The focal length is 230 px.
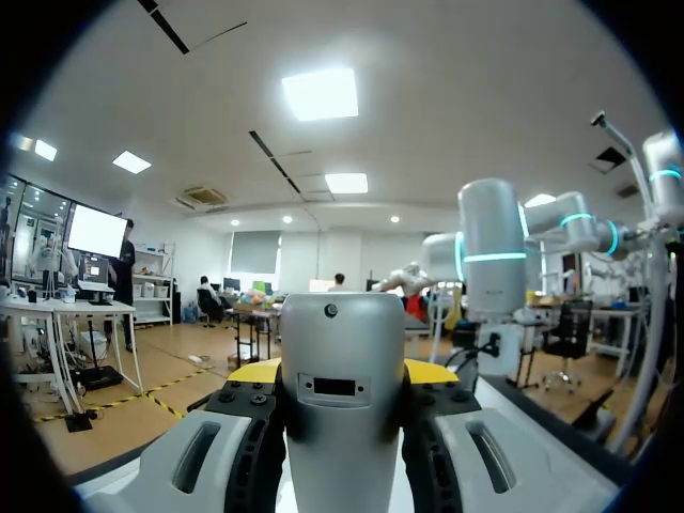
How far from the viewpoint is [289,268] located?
16.351ft

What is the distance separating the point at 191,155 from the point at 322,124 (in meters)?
1.81

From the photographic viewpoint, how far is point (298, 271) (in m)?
4.97

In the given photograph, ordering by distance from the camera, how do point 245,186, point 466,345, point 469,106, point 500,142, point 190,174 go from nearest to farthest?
point 466,345
point 469,106
point 500,142
point 190,174
point 245,186

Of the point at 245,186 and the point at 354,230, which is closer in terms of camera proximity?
the point at 245,186

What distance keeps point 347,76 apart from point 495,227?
177.2 cm

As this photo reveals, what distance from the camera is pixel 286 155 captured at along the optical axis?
258.2 cm

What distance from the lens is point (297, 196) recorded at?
3888 millimetres

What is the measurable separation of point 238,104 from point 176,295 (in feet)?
13.69

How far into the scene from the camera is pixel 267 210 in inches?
165.71

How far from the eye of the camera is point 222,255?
5.34 metres

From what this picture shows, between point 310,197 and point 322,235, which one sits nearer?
point 310,197

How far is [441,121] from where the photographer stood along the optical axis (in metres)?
1.82

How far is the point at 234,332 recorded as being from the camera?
3.92 metres

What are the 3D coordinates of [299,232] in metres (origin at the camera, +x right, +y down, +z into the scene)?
(-1.099, -0.744, 5.117)

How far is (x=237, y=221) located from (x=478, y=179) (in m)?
4.87

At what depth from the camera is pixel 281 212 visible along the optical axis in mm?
4326

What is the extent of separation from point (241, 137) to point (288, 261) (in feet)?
10.64

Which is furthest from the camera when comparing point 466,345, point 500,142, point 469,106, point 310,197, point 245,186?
point 310,197

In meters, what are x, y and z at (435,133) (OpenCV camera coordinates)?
(0.957, -1.433, 2.031)

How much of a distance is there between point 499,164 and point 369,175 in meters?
1.91

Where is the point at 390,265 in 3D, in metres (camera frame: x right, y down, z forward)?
(0.940, 0.020, 4.883)

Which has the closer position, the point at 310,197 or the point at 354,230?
the point at 310,197
